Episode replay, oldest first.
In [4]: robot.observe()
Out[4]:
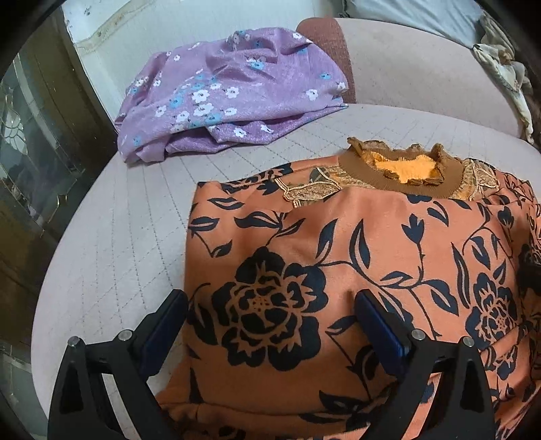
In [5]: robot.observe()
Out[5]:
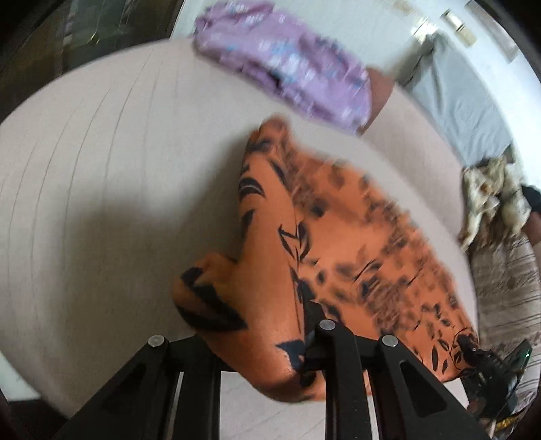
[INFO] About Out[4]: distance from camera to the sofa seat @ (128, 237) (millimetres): 213
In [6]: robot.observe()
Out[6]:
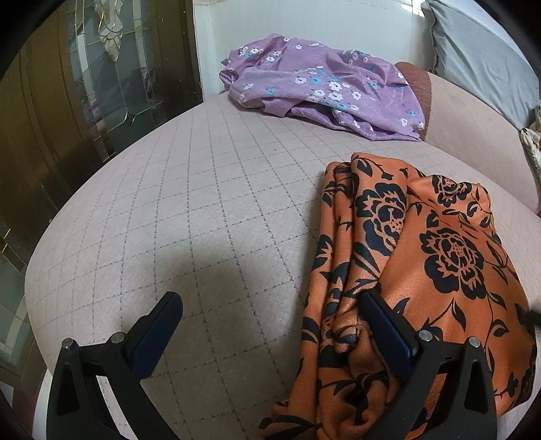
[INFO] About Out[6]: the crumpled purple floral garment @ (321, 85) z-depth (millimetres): 309
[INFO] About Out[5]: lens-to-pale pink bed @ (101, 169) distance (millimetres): 125
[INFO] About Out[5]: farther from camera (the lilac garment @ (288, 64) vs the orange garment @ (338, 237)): lilac garment
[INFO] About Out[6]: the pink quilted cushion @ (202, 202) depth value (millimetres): 205
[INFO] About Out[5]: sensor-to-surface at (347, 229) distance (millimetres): 187
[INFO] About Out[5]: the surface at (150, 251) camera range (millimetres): 122
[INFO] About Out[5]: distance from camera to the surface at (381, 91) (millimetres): 434
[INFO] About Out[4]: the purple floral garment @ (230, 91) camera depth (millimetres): 250
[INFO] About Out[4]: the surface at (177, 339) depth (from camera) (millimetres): 131
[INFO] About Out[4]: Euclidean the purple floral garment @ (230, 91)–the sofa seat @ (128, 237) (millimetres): 244
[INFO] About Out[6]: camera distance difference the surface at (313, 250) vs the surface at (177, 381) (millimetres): 69
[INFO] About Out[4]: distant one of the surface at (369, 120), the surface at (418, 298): surface at (369, 120)
